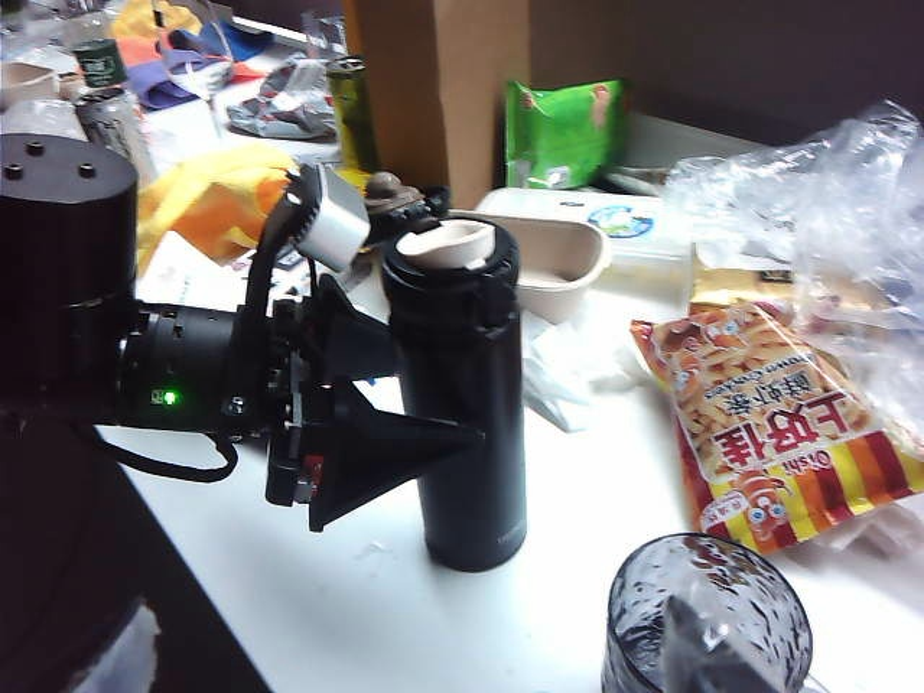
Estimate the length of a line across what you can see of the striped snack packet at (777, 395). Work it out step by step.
Real span ≈ 14.3 cm
Edges: (748, 303), (820, 531)
Span in pixels = sqrt((820 - 748)^2 + (531 - 303)^2) = 239 px
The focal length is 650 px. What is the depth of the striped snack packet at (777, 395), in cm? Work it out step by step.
Depth = focal length * real span / span in pixels = 650 * 14.3 / 239 = 38.9 cm
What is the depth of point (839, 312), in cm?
41.5
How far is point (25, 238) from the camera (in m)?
0.217
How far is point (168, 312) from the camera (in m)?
0.268
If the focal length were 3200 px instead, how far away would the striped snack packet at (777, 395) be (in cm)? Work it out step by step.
Depth = focal length * real span / span in pixels = 3200 * 14.3 / 239 = 191.5 cm
